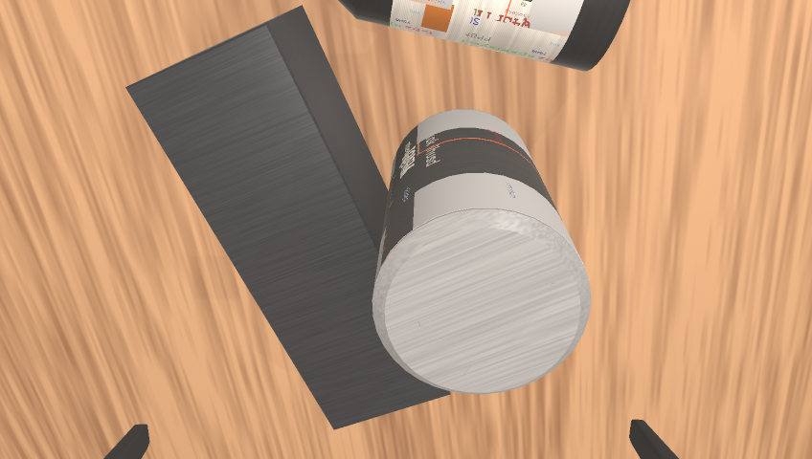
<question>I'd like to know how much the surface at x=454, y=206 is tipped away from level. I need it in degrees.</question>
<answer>90°</answer>
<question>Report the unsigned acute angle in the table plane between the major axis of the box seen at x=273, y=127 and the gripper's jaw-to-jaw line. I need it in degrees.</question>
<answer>67°</answer>
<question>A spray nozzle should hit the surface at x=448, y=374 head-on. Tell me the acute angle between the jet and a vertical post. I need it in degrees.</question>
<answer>0°</answer>
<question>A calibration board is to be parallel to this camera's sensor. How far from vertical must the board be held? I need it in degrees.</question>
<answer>65°</answer>
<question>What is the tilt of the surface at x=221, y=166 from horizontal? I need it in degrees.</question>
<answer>0°</answer>
